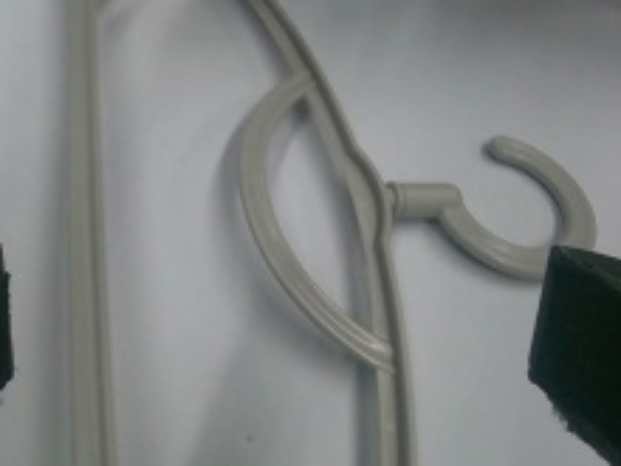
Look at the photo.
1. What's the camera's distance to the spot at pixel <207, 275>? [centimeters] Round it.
20 cm
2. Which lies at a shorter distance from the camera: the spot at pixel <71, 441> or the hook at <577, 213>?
the spot at pixel <71, 441>
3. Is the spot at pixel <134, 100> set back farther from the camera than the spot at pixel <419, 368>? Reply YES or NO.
YES
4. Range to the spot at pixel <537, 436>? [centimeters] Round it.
20 cm
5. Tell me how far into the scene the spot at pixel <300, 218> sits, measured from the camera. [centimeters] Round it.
22 cm
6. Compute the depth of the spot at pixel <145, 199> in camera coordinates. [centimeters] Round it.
21 cm
